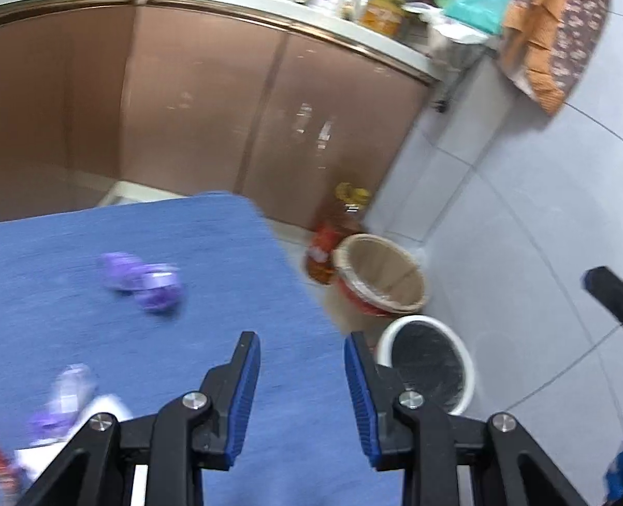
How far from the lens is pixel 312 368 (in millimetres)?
335

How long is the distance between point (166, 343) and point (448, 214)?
0.83 metres

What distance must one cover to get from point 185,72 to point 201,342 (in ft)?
2.64

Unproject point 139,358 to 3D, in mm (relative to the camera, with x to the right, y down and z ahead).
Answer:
(-170, 104, 270)

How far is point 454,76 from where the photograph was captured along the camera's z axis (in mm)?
687

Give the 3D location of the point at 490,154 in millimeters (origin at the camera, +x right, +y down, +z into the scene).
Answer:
(484, -266, 730)

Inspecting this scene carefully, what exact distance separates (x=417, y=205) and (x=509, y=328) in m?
0.45

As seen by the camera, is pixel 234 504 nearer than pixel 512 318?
Yes

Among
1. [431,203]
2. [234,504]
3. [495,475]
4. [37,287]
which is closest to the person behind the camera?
[495,475]

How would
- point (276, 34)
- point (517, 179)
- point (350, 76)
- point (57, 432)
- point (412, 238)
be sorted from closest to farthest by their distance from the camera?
point (57, 432), point (517, 179), point (276, 34), point (350, 76), point (412, 238)

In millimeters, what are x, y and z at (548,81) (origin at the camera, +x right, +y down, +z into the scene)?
(527, -380, 478)

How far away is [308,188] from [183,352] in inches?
32.59

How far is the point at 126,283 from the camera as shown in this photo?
304 millimetres

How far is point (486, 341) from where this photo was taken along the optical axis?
2.049 ft

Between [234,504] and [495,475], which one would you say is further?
[234,504]

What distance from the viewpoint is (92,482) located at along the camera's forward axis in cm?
4.2

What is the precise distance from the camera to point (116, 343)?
269mm

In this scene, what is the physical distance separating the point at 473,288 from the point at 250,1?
0.94m

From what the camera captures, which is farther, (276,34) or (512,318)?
(276,34)

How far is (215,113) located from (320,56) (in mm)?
352

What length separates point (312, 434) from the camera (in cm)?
27.9

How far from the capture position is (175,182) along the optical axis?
1.02 m

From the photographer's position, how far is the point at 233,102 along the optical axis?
2.752ft
